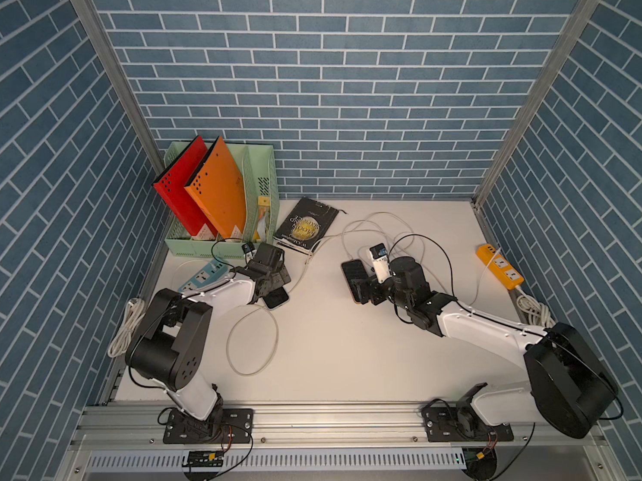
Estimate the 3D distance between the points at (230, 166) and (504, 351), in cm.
89.8
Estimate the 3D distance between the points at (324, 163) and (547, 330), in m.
0.824
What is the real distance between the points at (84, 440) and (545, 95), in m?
1.499
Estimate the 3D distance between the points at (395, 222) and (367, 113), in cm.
40.1
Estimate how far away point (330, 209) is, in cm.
117.1
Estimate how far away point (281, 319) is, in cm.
93.3
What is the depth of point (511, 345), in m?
0.488
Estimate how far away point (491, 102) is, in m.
0.972
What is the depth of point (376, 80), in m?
0.913
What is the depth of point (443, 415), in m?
0.760
